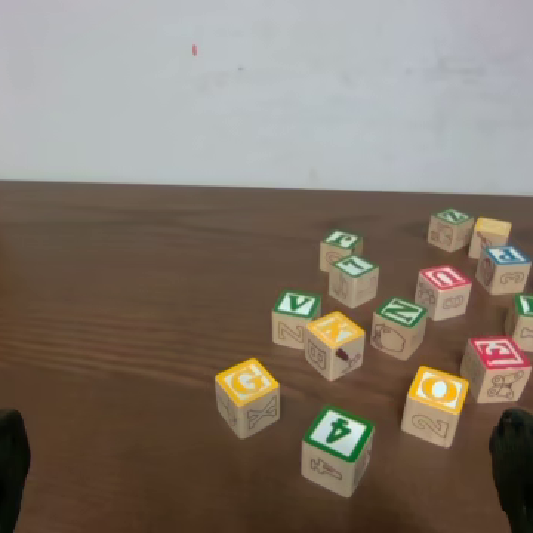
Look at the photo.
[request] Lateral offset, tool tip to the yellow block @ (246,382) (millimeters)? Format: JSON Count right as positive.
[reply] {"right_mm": -5}
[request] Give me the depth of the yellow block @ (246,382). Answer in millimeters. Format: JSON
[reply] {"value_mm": 290}
